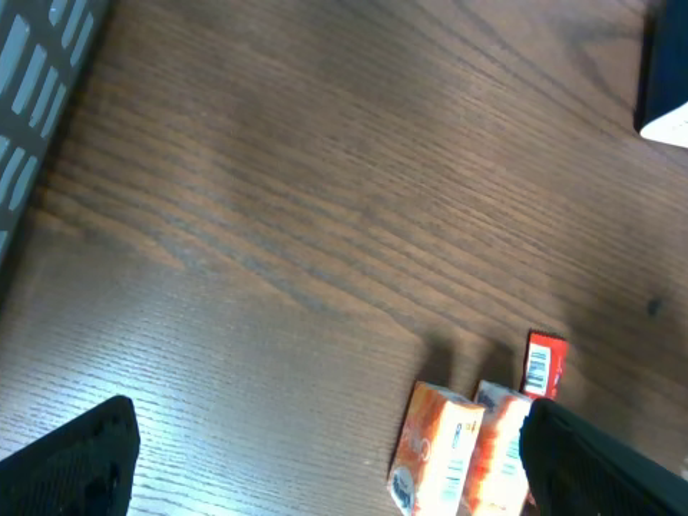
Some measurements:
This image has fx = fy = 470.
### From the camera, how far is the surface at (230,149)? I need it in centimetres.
27.9 centimetres

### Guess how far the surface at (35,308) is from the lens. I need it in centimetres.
25.0 centimetres

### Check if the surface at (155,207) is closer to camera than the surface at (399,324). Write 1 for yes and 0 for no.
1

